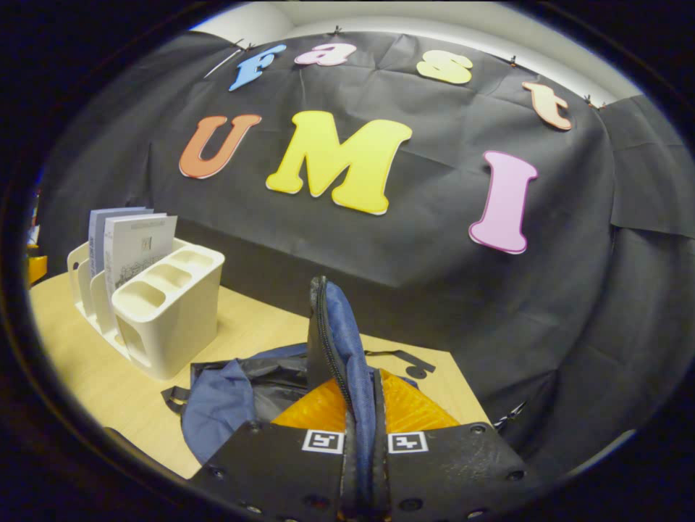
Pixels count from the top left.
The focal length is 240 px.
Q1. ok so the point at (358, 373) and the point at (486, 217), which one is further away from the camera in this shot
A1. point at (486, 217)

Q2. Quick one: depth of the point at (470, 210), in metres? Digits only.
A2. 0.531

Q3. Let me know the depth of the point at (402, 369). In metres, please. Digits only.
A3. 0.518

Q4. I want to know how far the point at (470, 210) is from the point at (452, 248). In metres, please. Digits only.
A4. 0.122

